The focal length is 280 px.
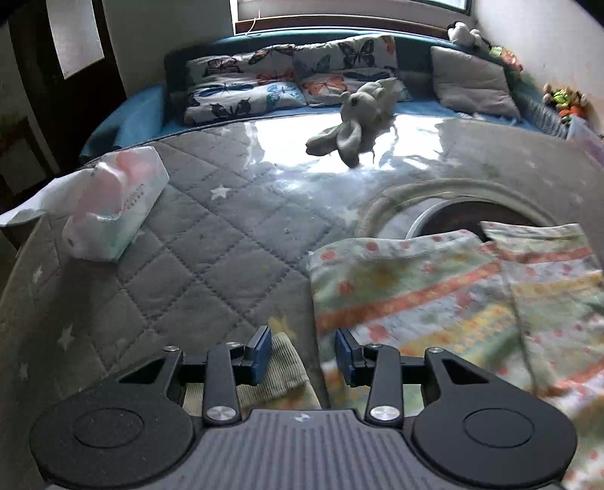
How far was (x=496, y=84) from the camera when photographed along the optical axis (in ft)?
3.913

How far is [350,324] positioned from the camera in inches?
6.99

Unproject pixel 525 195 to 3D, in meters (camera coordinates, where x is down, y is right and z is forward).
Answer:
(-0.088, 0.280, 0.264)

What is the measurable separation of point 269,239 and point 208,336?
0.094 metres

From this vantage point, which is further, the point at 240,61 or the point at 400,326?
the point at 240,61

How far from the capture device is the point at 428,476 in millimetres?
38

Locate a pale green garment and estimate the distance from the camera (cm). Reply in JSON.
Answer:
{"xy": [446, 297], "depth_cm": 18.7}

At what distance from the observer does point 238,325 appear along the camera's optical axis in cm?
18.4

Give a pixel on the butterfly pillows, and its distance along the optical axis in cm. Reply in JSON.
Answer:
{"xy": [272, 83], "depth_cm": 119.6}

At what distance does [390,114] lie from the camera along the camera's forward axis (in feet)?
1.267

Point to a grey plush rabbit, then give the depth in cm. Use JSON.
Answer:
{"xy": [359, 112], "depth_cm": 32.5}

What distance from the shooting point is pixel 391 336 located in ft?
0.559

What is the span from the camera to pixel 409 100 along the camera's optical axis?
1.266 metres

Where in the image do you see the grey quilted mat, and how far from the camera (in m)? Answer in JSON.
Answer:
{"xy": [211, 264], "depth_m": 0.217}

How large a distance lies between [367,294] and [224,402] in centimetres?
14.3

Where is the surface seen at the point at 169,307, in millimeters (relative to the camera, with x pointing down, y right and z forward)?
(32, -102, 194)

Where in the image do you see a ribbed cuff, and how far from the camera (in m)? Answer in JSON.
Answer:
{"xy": [283, 371], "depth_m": 0.164}

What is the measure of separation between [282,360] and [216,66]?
1.548 meters

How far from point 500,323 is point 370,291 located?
0.106 metres

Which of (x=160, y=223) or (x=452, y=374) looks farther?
(x=160, y=223)

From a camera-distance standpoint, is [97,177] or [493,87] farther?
[493,87]

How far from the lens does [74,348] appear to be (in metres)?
0.169
